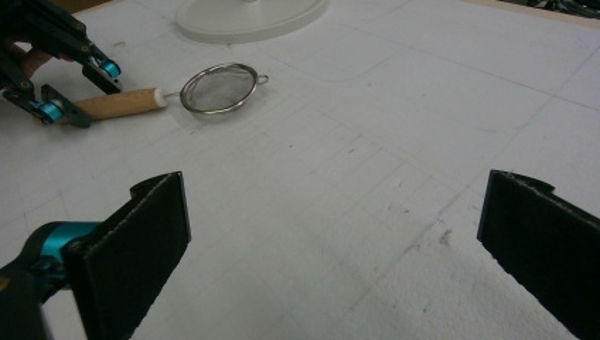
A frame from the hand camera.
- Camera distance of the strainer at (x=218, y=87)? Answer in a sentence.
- The strainer at (x=218, y=87) sits about 11.6 inches away.
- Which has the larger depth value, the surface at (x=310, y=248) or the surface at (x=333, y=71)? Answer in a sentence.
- It's the surface at (x=333, y=71).
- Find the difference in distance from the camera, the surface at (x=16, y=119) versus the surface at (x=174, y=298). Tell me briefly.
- 5.5 inches, approximately.
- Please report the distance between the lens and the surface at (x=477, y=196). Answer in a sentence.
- I'd say 7.0 inches.
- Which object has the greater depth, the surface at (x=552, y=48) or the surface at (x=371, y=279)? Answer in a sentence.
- The surface at (x=552, y=48) lies farther out.
